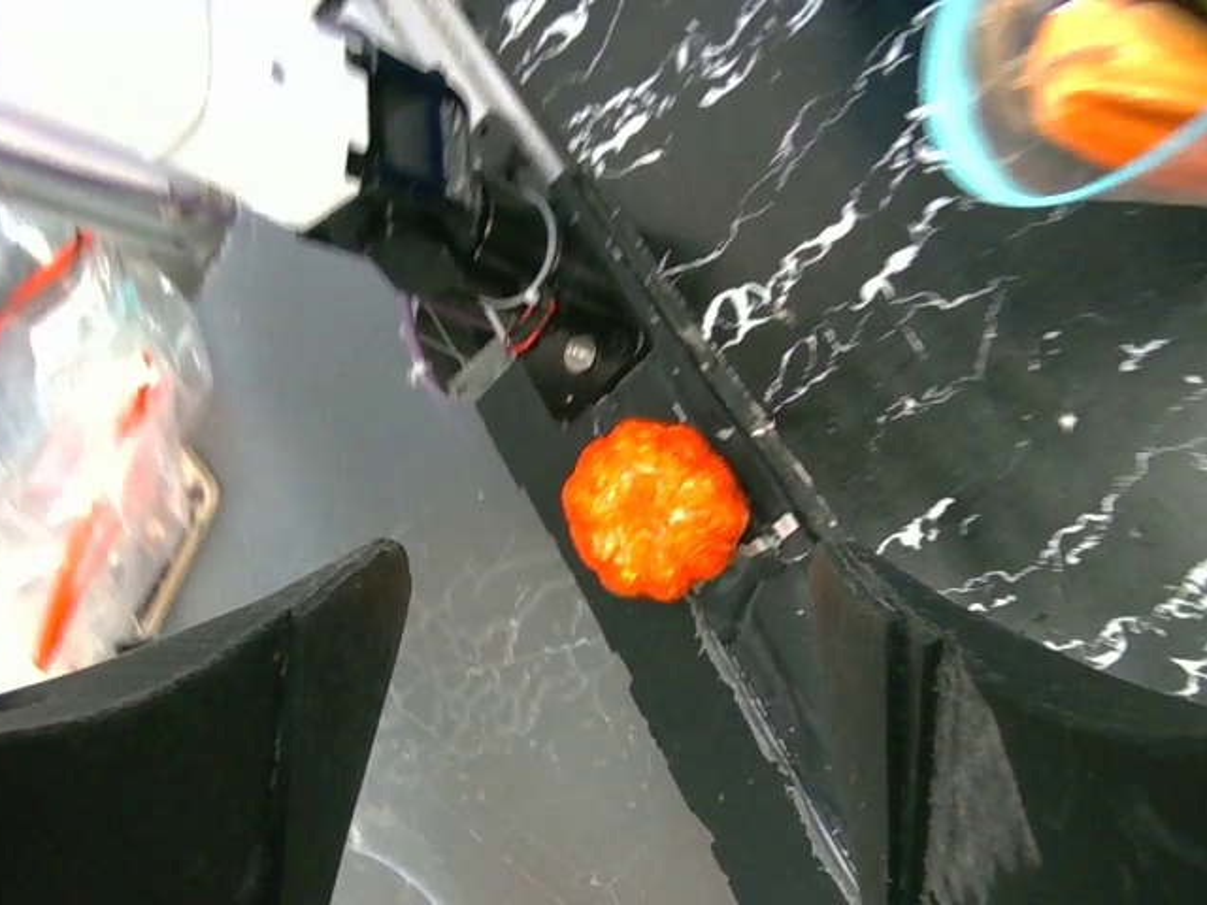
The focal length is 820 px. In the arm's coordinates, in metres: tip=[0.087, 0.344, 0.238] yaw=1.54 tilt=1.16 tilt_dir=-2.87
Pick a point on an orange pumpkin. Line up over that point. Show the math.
Orange pumpkin: at (653, 500)
Going straight down, the gripper lands at: (929, 584)
Error right in the image ~ -0.095 m
Error up in the image ~ 0.036 m
Image right, in the arm's axes = (cos(yaw), sin(yaw)) = (cos(1.54), sin(1.54)) = (0.031, 1.000)
Image up, in the arm's axes = (-sin(yaw), cos(yaw)) = (-1.000, 0.031)
Move = error right * image right + error up * image up = -0.095 * (0.031, 1.000) + 0.036 * (-1.000, 0.031) = (-0.039, -0.094) m
Goal = tip + move = (0.087, 0.344) + (-0.039, -0.094) = (0.048, 0.250) m
Length of the move = sqrt((-0.039)**2 + (-0.094)**2) = 0.102 m
Lined up before moving (within 0.02 m)? 0.102 >= 0.02, so no
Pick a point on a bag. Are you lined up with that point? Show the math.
Bag: at (1075, 108)
Going straight down, the gripper lands at: (929, 584)
Error right in the image ~ 0.080 m
Error up in the image ~ 0.095 m
Image right, in the arm's axes = (cos(yaw), sin(yaw)) = (cos(1.54), sin(1.54)) = (0.031, 1.000)
Image up, in the arm's axes = (-sin(yaw), cos(yaw)) = (-1.000, 0.031)
Move = error right * image right + error up * image up = 0.080 * (0.031, 1.000) + 0.095 * (-1.000, 0.031) = (-0.093, 0.083) m
Goal = tip + move = (0.087, 0.344) + (-0.093, 0.083) = (-0.006, 0.427) m
Length of the move = sqrt((-0.093)**2 + 0.083**2) = 0.125 m
Lined up (within 0.02 m)? 0.125 >= 0.02, so no
